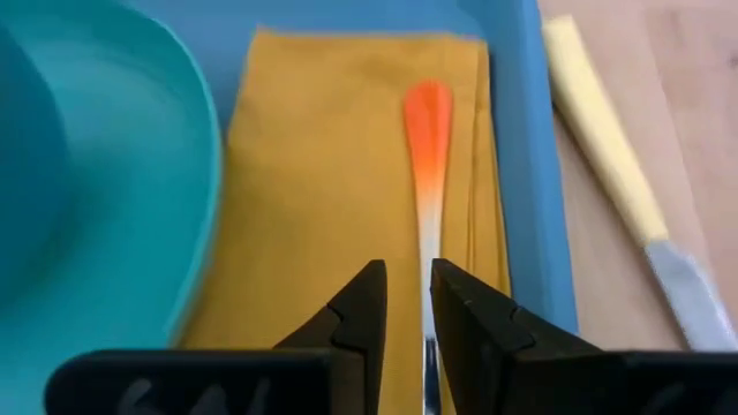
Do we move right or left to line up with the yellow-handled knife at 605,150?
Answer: Right
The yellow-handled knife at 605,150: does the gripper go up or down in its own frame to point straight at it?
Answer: Up
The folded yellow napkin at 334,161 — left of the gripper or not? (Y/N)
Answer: Y
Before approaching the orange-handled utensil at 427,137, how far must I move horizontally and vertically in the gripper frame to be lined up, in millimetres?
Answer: Right: 13 mm, up: 29 mm
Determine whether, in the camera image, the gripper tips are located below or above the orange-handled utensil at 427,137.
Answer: Below
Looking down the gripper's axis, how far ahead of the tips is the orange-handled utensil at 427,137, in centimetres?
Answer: 6.0 cm
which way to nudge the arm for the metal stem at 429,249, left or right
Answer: Right
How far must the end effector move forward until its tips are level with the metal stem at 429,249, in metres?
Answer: 0.027 m
